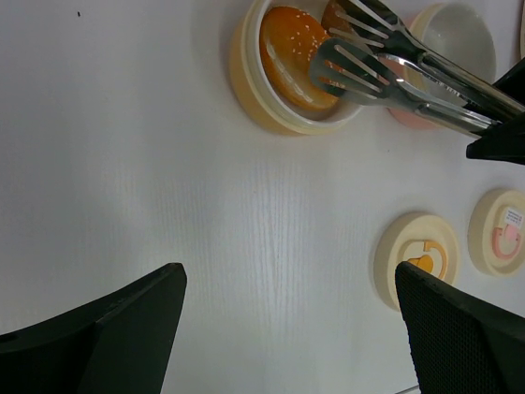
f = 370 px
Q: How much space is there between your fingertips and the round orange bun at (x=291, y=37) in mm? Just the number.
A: 190
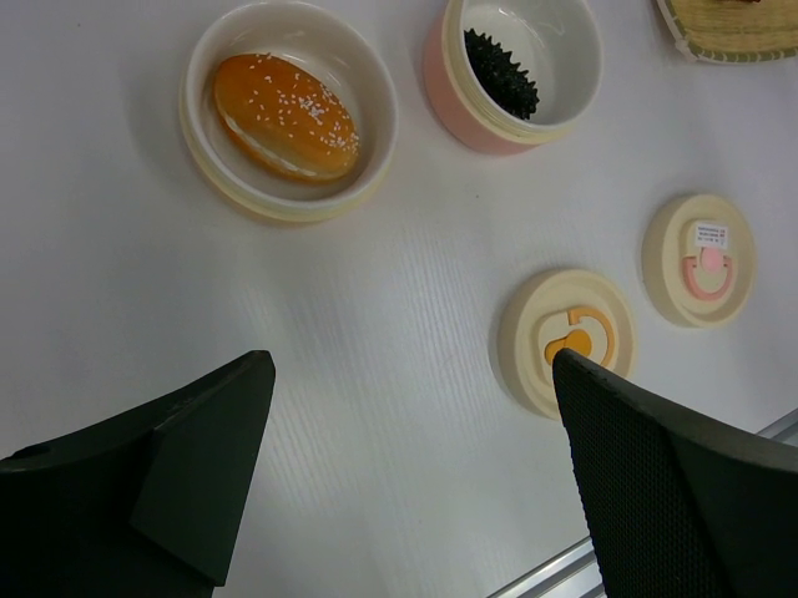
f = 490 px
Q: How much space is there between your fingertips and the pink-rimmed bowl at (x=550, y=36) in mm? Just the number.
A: 304
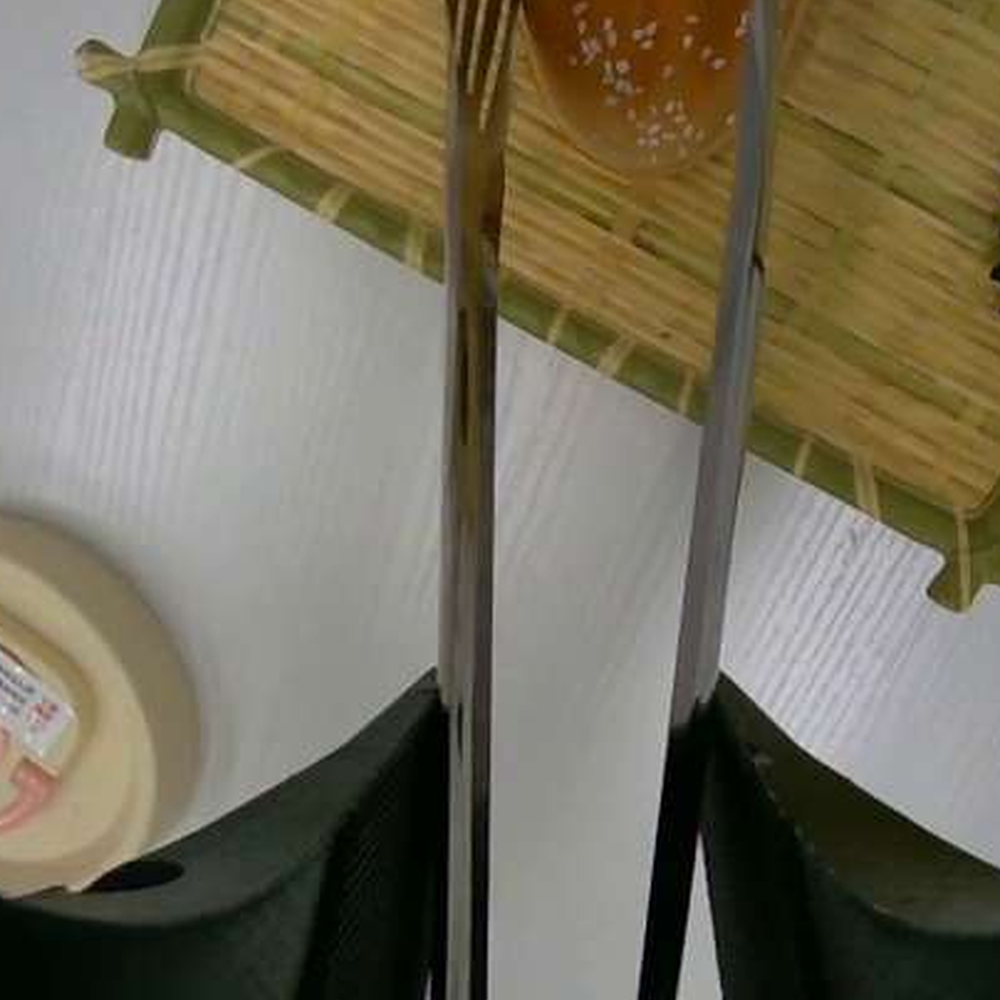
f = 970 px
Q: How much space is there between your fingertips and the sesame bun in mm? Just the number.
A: 105
